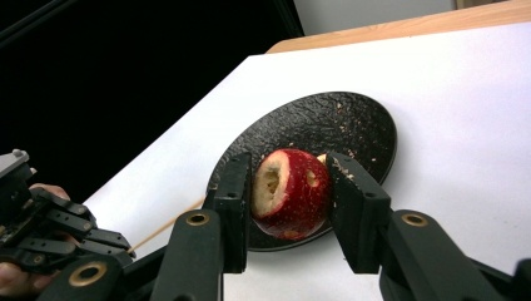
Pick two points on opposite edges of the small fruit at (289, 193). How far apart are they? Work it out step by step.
Actual size ≈ 2.5 cm
Endpoints: (253, 189), (329, 199)
Apparent size = √((329 − 253)² + (199 − 189)²) = 77 px
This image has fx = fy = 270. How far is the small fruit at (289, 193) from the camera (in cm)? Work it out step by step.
Distance = focal length × actual size / apparent size = 270 × 2.5 / 77 = 8.8 cm
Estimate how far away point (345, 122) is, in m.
0.290
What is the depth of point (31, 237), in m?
0.237
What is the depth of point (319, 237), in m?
0.205
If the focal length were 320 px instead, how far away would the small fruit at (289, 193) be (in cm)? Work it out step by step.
Distance = focal length × actual size / apparent size = 320 × 2.5 / 77 = 10.4 cm
